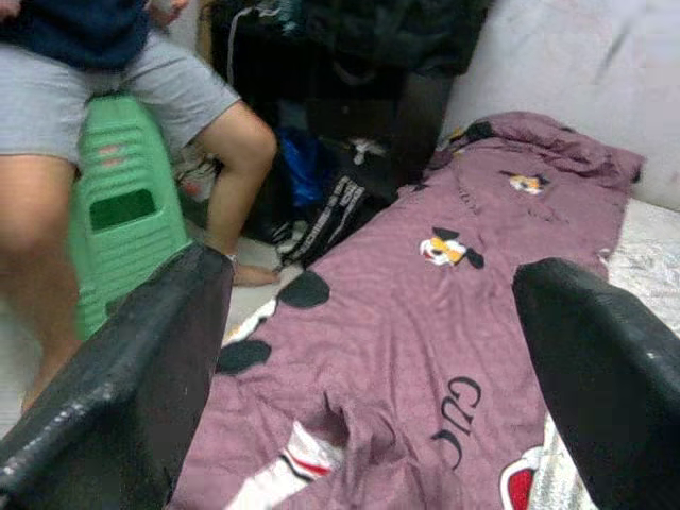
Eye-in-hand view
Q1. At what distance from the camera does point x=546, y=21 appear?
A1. About 119.6 cm.

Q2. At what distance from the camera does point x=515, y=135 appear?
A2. About 127.6 cm.

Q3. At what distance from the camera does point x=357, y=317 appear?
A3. About 61.8 cm.

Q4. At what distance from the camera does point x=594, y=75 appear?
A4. About 118.7 cm.

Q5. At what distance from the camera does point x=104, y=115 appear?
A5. About 87.8 cm.

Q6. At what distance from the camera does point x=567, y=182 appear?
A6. About 116.1 cm.

